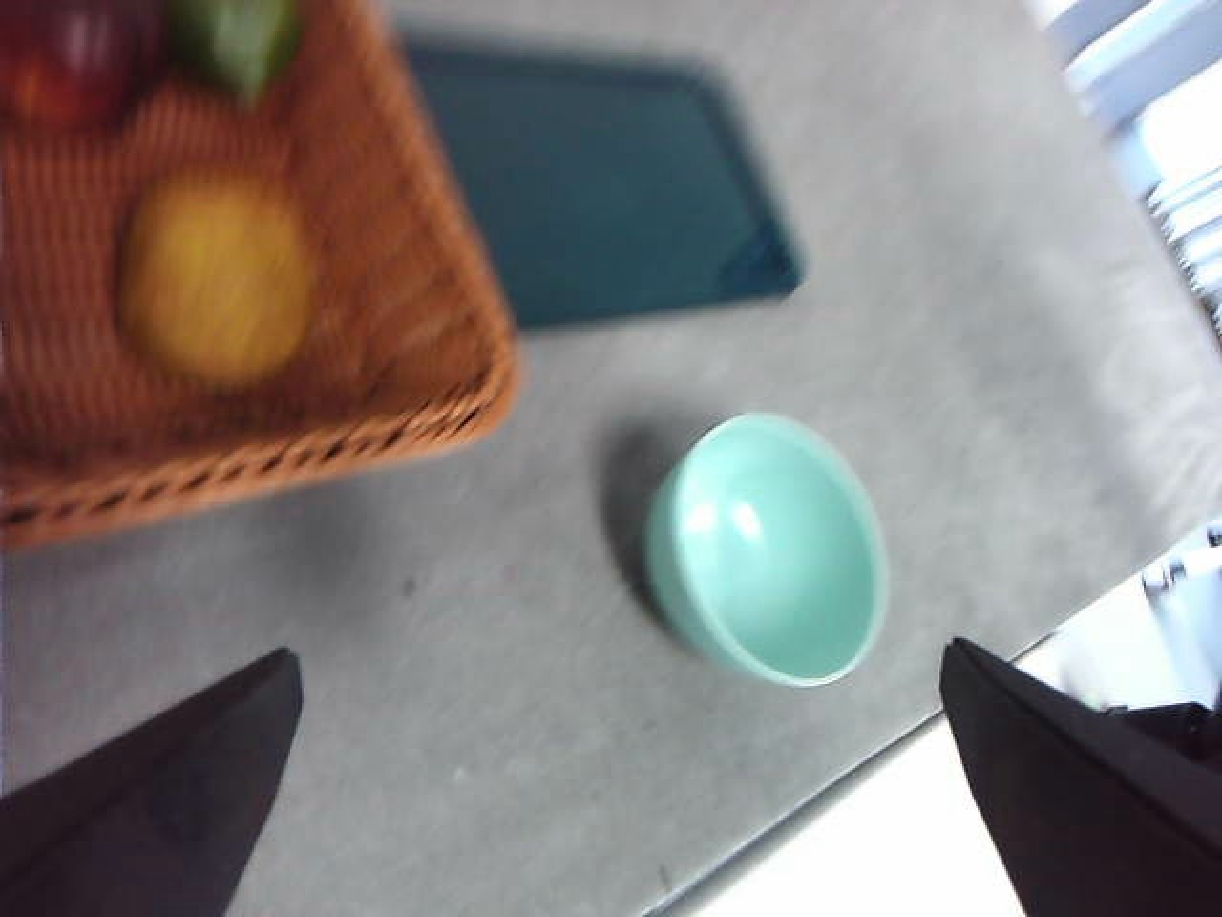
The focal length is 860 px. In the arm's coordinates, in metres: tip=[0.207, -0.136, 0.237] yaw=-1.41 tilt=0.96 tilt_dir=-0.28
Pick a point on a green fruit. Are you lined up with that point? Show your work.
Green fruit: at (235, 42)
Spot straight below the gripper: (290, 808)
Gap right in the picture ~ -0.076 m
Gap up in the picture ~ 0.251 m
Picture right, in the arm's axes = (cos(yaw), sin(yaw)) = (cos(-1.41), sin(-1.41)) = (0.160, -0.987)
Picture up, in the arm's axes = (-sin(yaw), cos(yaw)) = (0.987, 0.160)
Move = gap right * picture right + gap up * picture up = -0.076 * (0.160, -0.987) + 0.251 * (0.987, 0.160) = (0.236, 0.115) m
Target = tip + move = (0.207, -0.136) + (0.236, 0.115) = (0.443, -0.021) m
Distance to move = sqrt(0.236**2 + 0.115**2) = 0.263 m
Lined up (within 0.02 m)? 0.263 >= 0.02, so no
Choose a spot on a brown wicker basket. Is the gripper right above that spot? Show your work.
Brown wicker basket: at (405, 371)
Spot straight below the gripper: (290, 808)
Gap right in the picture ~ 0.009 m
Gap up in the picture ~ 0.156 m
Picture right, in the arm's axes = (cos(yaw), sin(yaw)) = (cos(-1.41), sin(-1.41)) = (0.160, -0.987)
Picture up, in the arm's axes = (-sin(yaw), cos(yaw)) = (0.987, 0.160)
Move = gap right * picture right + gap up * picture up = 0.009 * (0.160, -0.987) + 0.156 * (0.987, 0.160) = (0.155, 0.016) m
Target = tip + move = (0.207, -0.136) + (0.155, 0.016) = (0.362, -0.120) m
Distance to move = sqrt(0.155**2 + 0.016**2) = 0.156 m
Lined up (within 0.02 m)? 0.156 >= 0.02, so no
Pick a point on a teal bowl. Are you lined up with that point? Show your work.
Teal bowl: at (766, 554)
Spot straight below the gripper: (290, 808)
Gap right in the picture ~ 0.208 m
Gap up in the picture ~ 0.127 m
Picture right, in the arm's axes = (cos(yaw), sin(yaw)) = (cos(-1.41), sin(-1.41)) = (0.160, -0.987)
Picture up, in the arm's axes = (-sin(yaw), cos(yaw)) = (0.987, 0.160)
Move = gap right * picture right + gap up * picture up = 0.208 * (0.160, -0.987) + 0.127 * (0.987, 0.160) = (0.159, -0.185) m
Target = tip + move = (0.207, -0.136) + (0.159, -0.185) = (0.366, -0.321) m
Distance to move = sqrt(0.159**2 + (-0.185)**2) = 0.244 m
Lined up (within 0.02 m)? 0.244 >= 0.02, so no
